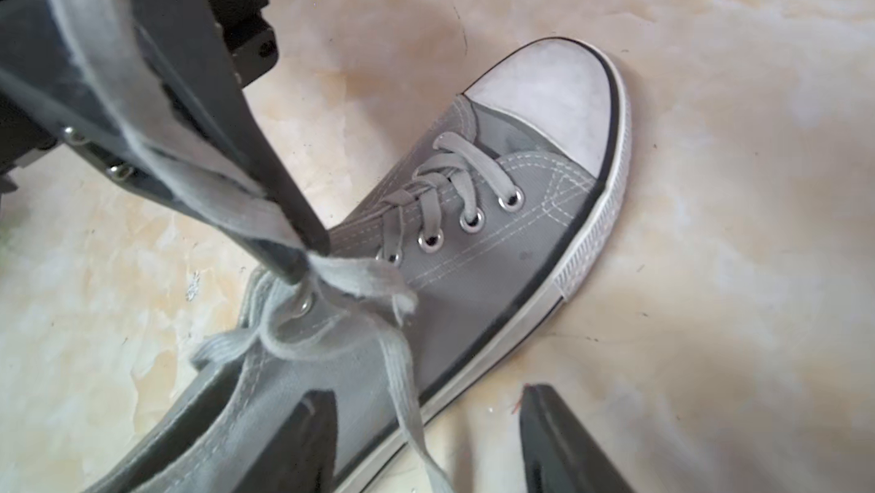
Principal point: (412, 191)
Determine where the shoe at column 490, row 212 lies with respect to the gripper's fingertips, reporting x, y, z in mm with camera axes x right, y down, z forward. -> (25, -41, 56)
